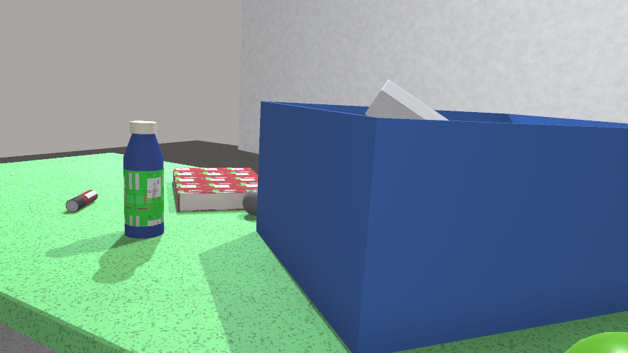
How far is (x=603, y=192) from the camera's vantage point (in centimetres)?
37.4

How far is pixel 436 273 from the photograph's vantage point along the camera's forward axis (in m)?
0.326

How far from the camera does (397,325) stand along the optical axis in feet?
1.057

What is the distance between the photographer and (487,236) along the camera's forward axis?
1.106 feet

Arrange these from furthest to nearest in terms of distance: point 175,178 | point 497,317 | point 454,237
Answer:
1. point 175,178
2. point 497,317
3. point 454,237

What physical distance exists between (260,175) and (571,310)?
1.188 ft

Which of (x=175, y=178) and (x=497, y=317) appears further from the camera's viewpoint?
(x=175, y=178)

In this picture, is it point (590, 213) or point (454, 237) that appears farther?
point (590, 213)

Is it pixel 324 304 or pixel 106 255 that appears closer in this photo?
pixel 324 304

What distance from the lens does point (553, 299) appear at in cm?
37.7

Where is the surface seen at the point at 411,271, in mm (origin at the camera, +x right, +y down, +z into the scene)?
(70, 68, 318)

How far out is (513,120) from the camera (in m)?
0.687

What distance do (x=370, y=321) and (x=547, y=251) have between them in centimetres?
16.4

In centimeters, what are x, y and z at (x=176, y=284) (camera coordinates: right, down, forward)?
(-12.9, 10.1, 41.7)

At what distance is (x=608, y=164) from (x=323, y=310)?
267 mm

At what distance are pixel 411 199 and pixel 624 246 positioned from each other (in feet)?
0.771

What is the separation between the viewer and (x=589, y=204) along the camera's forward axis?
371 mm

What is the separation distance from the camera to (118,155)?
3.692 feet

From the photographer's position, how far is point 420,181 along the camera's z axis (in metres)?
0.306

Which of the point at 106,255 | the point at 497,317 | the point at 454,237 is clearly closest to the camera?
the point at 454,237

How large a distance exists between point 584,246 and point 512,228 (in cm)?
8.5

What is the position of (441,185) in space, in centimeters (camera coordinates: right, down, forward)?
(8.9, 0.6, 31.2)

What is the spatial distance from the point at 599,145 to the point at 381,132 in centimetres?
20.3
